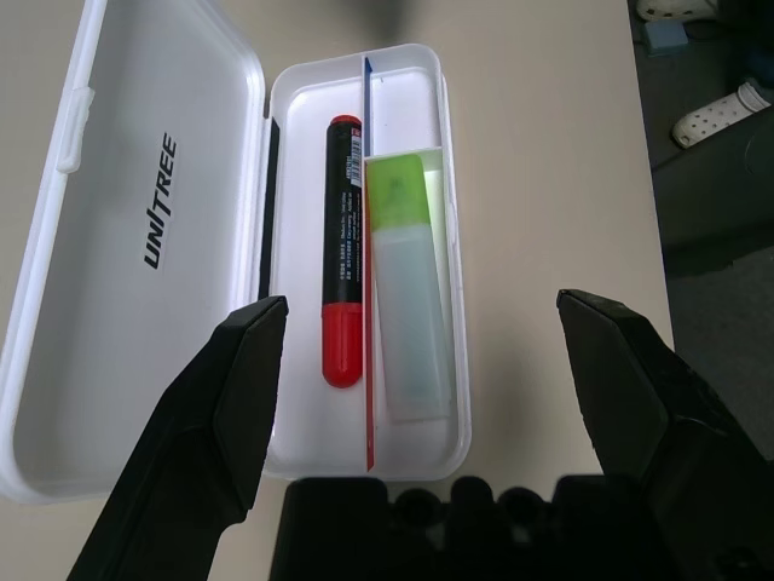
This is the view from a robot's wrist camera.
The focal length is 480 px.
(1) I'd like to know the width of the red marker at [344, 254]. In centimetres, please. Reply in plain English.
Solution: Something like 1.6 cm.
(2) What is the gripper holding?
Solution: The gripper is not holding anything.
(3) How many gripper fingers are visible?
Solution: Two
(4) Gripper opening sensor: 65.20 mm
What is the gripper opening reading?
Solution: 65.20 mm
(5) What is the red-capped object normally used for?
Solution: Writing or drawing
